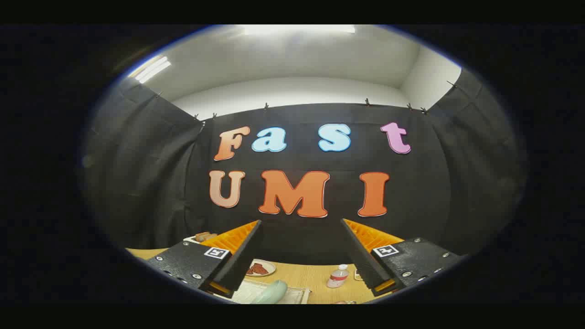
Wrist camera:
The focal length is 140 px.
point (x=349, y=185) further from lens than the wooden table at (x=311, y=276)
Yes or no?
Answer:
yes
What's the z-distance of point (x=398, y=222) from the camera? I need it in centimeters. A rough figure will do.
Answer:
55 centimeters
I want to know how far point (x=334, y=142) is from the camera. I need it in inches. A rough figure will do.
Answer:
29 inches
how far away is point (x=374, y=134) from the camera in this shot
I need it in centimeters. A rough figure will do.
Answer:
69 centimeters
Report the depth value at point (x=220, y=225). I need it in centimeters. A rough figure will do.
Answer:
77 centimeters
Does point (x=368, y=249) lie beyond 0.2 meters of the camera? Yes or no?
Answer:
no
